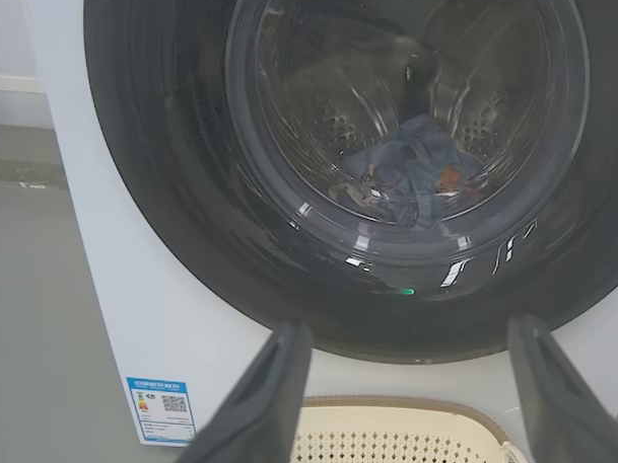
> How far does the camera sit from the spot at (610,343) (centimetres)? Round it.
About 47 cm
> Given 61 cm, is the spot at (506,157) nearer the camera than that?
Yes
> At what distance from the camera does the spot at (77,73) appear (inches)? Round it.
About 17 in
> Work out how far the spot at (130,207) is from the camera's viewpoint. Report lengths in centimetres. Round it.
About 49 cm
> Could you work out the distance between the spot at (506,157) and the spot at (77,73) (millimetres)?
About 371 mm
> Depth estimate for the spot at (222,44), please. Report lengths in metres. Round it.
About 0.41 m
